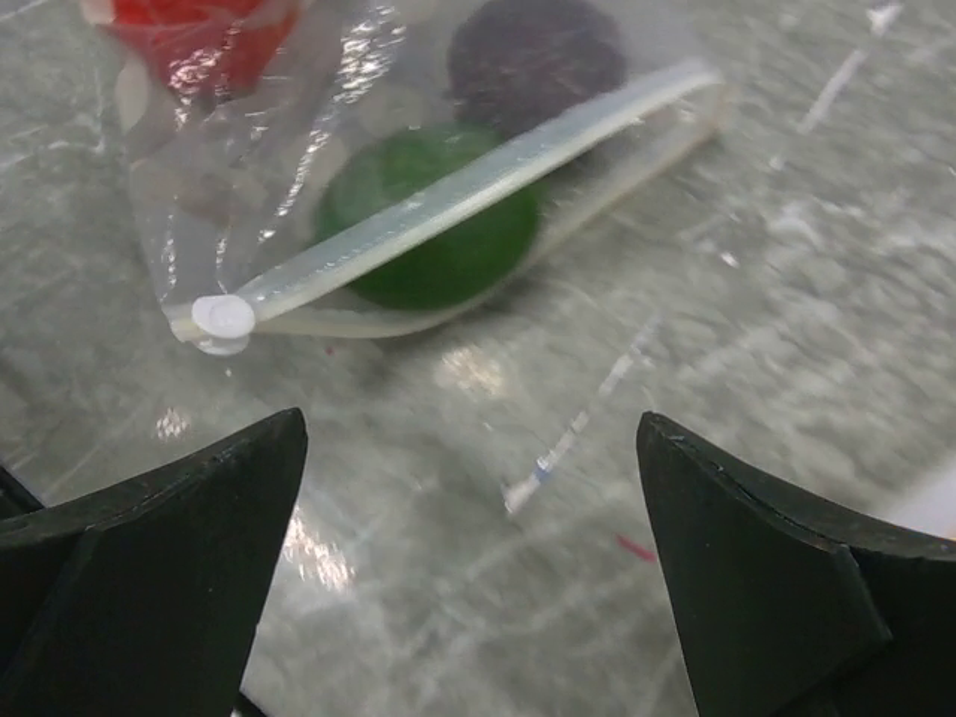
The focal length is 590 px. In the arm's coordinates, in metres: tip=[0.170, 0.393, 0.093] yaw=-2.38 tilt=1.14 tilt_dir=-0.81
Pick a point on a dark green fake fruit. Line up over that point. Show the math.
Dark green fake fruit: at (469, 257)
Going straight down, the gripper lands at: (477, 459)
Error right in the picture ≈ -0.002 m
Error up in the picture ≈ 0.065 m
Picture right, in the arm's axes = (cos(yaw), sin(yaw)) = (cos(-2.38), sin(-2.38)) = (-0.724, -0.690)
Picture up, in the arm's axes = (-sin(yaw), cos(yaw)) = (0.690, -0.724)
Move = error right × picture right + error up × picture up = -0.002 × (-0.724, -0.690) + 0.065 × (0.690, -0.724) = (0.046, -0.046) m
Goal = tip + move = (0.170, 0.393) + (0.046, -0.046) = (0.216, 0.347) m
Distance to move = √(0.046² + (-0.046)²) = 0.065 m
Lined up to begin with (within 0.02 m)? 0.065 ≥ 0.02, so no
